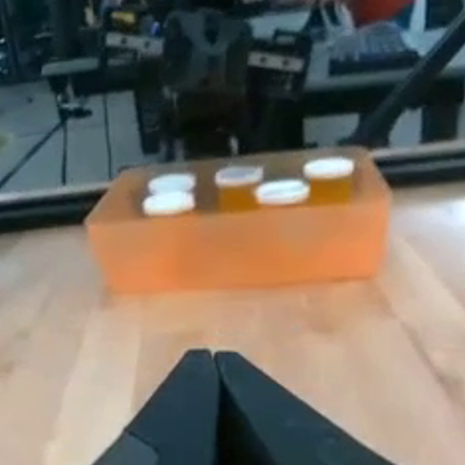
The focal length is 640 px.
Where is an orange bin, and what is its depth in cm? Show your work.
Position in the image: (268, 246)
Edge pixels: (90, 236), (388, 209)
Size in the image = sqrt((388 - 90)^2 + (236 - 209)^2) = 299 px
Physical size ≈ 23.9 cm
Depth = focal length * physical size / size in the image = 640 * 23.9 / 299 = 51.2 cm
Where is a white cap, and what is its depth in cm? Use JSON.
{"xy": [285, 192], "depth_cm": 54.5}
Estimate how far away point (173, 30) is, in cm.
52.5
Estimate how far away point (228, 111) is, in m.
0.698
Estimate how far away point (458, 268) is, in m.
0.520
